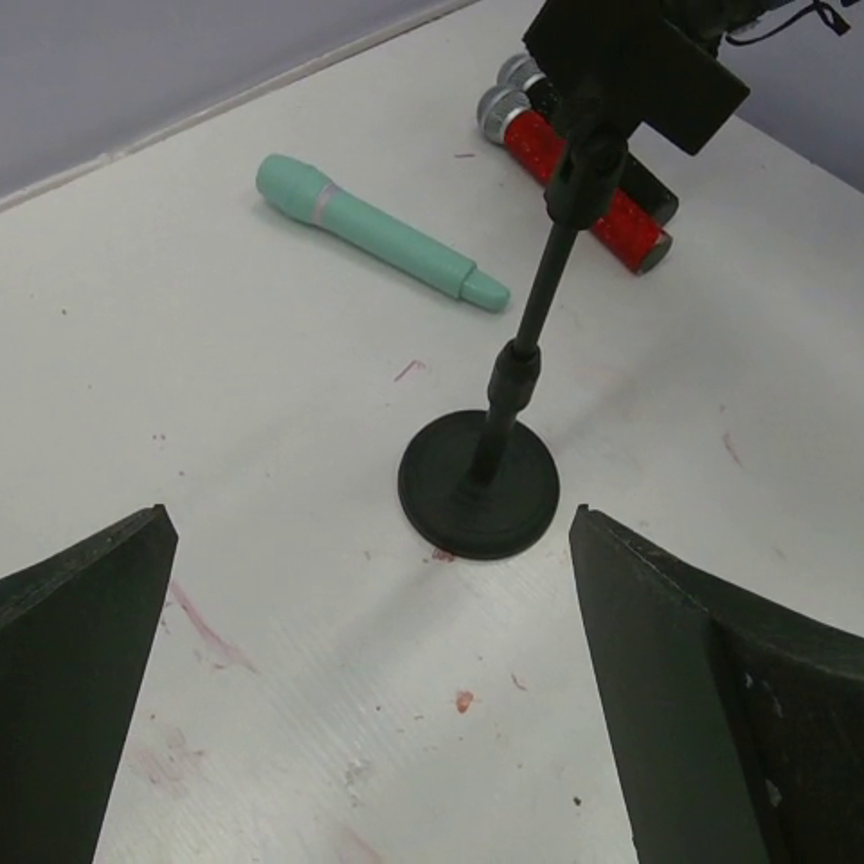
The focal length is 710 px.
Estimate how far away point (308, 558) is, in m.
0.454
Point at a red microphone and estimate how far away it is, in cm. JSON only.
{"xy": [630, 233], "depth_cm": 58.0}
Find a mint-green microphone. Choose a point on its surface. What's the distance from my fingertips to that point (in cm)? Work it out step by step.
Where the fingertips would meet: at (370, 529), depth ~ 14.9 cm
Mint-green microphone: at (297, 188), depth ~ 57.6 cm
Ahead = object depth - fingertip depth = 57.6 - 14.9 = 42.7 cm
Right of the fingertips ~ -7.8 cm
Down from the fingertips ~ -22.6 cm
Total distance = sqrt(ahead**2 + right**2 + down**2) = sqrt(42.7**2 + (-7.8)**2 + (-22.6)**2) = 48.9 cm
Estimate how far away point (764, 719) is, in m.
0.071
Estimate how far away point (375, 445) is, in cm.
49.9
